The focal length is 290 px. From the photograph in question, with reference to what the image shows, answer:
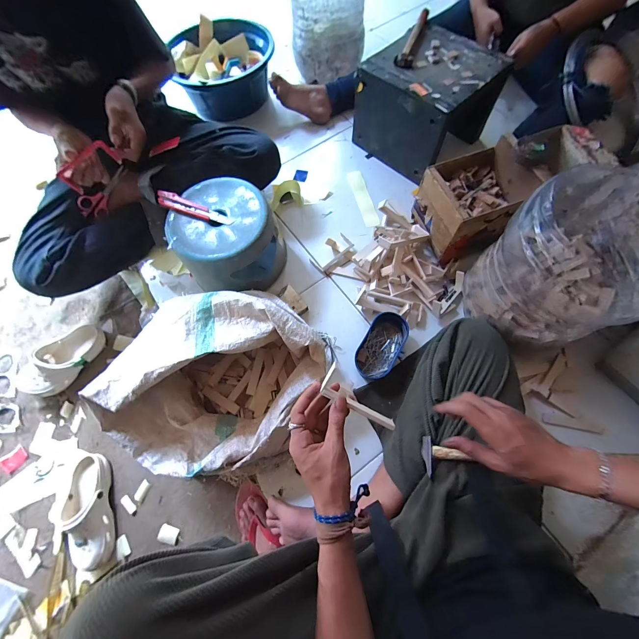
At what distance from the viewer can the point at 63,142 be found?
585mm

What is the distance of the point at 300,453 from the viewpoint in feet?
1.166

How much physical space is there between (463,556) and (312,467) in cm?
26.7

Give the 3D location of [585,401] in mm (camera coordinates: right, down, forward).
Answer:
(610, 189, 662)

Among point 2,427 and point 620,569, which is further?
point 2,427

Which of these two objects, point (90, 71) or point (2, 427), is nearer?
point (90, 71)

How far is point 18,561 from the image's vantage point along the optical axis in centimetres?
68.9

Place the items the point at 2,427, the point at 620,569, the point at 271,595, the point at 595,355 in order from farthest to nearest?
1. the point at 2,427
2. the point at 595,355
3. the point at 620,569
4. the point at 271,595

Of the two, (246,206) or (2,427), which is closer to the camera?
(246,206)

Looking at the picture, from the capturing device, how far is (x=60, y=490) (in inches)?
29.42

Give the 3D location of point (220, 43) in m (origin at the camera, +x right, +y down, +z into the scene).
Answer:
(-0.320, -0.893, 0.933)

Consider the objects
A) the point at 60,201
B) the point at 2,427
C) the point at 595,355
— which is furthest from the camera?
the point at 2,427

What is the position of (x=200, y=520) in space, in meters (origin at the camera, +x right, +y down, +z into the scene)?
(-0.281, 0.474, 0.681)

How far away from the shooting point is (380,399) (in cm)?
61.9

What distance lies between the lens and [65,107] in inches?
26.18

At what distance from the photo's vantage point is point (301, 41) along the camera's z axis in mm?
880

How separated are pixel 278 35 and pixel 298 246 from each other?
2.983 ft

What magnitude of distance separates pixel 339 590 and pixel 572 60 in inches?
46.35

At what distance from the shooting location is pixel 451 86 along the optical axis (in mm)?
660

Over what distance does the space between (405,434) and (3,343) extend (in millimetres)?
1133

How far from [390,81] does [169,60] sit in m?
0.548

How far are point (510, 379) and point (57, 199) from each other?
108.6 cm

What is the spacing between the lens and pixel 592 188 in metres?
0.485
